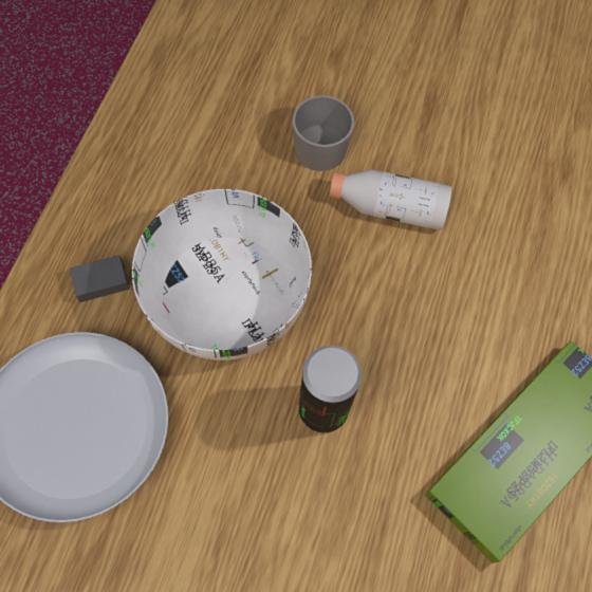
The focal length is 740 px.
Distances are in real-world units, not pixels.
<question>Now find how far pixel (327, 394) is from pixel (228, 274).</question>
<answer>about 0.24 metres</answer>
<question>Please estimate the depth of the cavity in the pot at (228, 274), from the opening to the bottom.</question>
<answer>about 0.07 metres</answer>
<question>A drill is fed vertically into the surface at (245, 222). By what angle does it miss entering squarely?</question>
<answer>about 67°</answer>
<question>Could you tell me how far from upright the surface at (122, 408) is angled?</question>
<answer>about 90°</answer>
